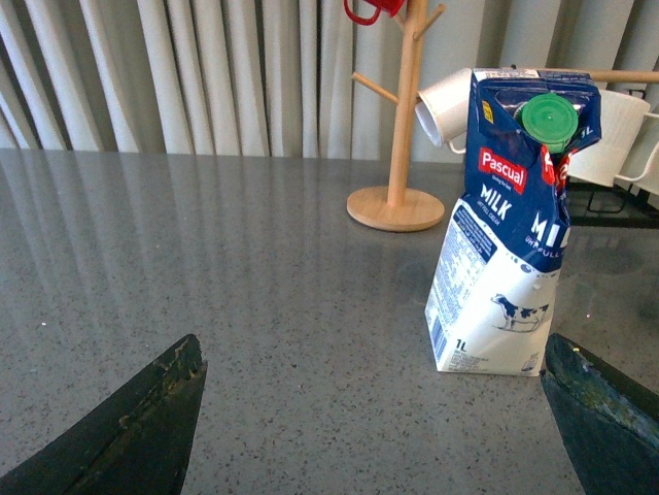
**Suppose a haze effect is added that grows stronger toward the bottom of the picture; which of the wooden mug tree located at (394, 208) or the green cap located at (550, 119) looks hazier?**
the wooden mug tree

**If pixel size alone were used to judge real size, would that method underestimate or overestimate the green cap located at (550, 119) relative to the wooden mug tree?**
overestimate

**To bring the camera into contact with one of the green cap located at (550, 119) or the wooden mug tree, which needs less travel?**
the green cap

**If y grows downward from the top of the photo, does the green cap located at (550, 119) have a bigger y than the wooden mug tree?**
no

